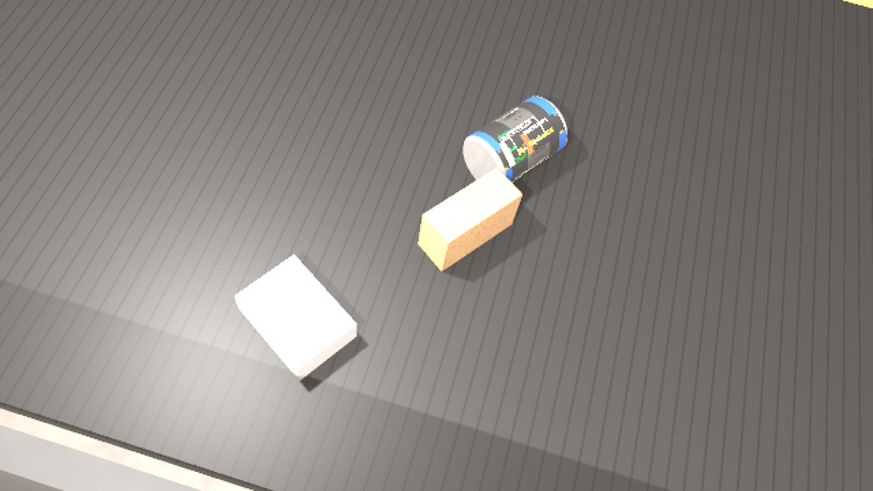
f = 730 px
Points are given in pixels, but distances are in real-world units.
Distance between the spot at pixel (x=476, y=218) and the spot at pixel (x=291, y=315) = 22.0 centimetres
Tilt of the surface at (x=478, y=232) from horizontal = 89°
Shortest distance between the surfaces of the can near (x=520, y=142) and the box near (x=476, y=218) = 0.5 centimetres
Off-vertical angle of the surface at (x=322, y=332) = 90°
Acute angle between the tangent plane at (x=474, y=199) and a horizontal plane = 0°
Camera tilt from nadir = 29°
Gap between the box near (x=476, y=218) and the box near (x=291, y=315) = 12.2 centimetres
